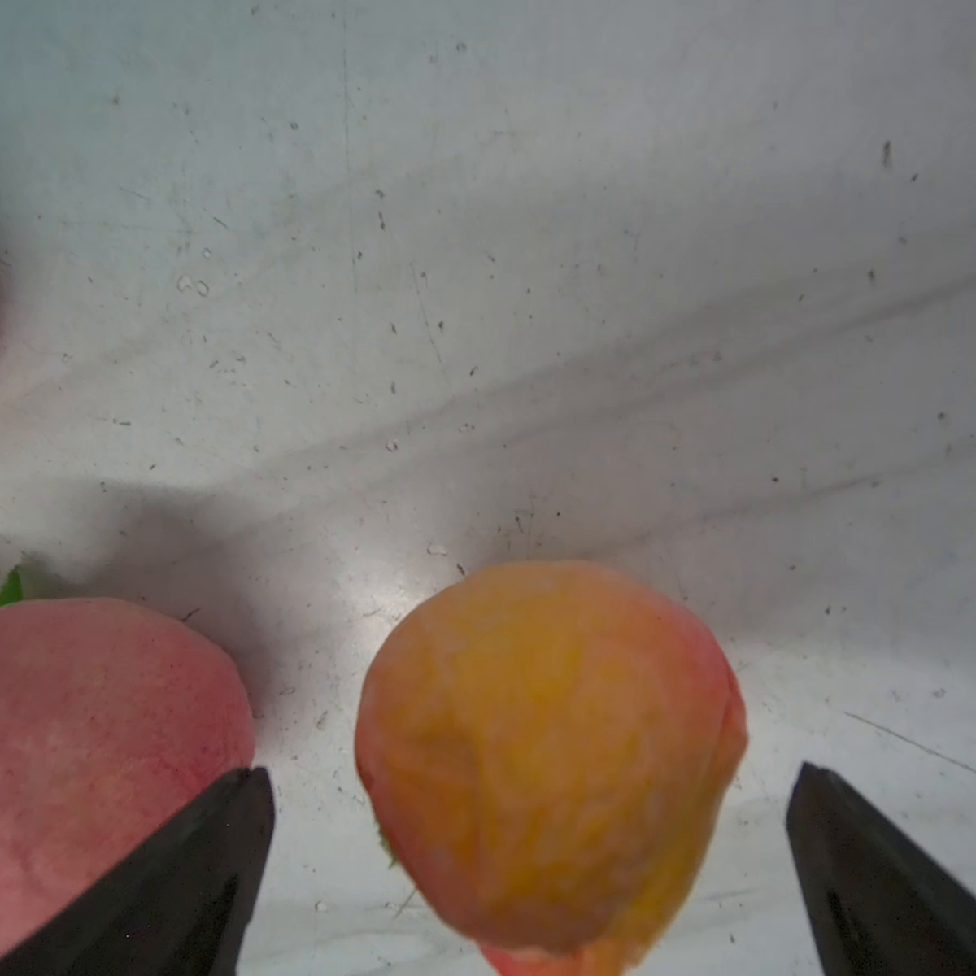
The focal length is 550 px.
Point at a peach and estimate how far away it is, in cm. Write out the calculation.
Position in the image: (554, 713)
Opposite edges: (361, 697), (712, 832)
Span in pixels = sqrt((712 - 361)**2 + (832 - 697)**2) = 376 px
True span ~ 6.1 cm
Depth = focal length * true span / span in pixels = 550 * 6.1 / 376 = 8.9 cm
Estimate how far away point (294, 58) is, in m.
0.124
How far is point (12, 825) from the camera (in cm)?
10.1
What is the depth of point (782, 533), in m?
0.128
